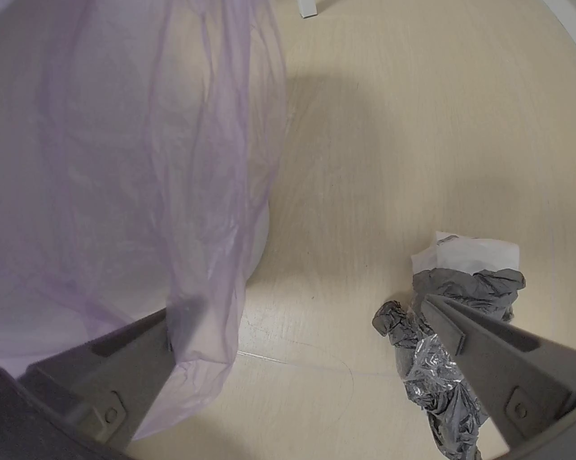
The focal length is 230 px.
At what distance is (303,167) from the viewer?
0.805 ft

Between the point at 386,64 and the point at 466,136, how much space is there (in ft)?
0.473

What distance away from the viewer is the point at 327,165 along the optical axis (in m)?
0.240

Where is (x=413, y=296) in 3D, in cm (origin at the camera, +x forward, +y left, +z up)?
(16.9, -9.7, -5.6)

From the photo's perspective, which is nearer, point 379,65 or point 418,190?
point 418,190

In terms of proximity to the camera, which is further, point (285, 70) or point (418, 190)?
point (285, 70)

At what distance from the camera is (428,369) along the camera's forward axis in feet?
0.429

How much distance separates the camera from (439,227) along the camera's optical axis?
0.661ft

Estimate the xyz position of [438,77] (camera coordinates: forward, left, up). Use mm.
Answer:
(224, -197, 194)

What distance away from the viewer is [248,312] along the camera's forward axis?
0.769ft

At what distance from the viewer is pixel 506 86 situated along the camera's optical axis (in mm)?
196

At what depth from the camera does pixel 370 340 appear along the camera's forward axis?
0.203 m

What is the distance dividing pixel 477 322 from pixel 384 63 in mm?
321

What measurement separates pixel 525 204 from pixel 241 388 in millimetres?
360

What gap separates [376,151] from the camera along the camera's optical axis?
0.229 metres

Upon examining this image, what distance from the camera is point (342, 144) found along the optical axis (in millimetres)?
239

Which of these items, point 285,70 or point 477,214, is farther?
point 285,70

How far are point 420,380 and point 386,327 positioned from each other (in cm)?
4.9

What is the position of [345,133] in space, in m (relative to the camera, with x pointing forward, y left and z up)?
(0.241, -0.064, 0.107)

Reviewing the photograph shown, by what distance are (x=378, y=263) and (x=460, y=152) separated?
155mm

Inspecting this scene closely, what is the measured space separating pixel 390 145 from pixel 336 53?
0.169m
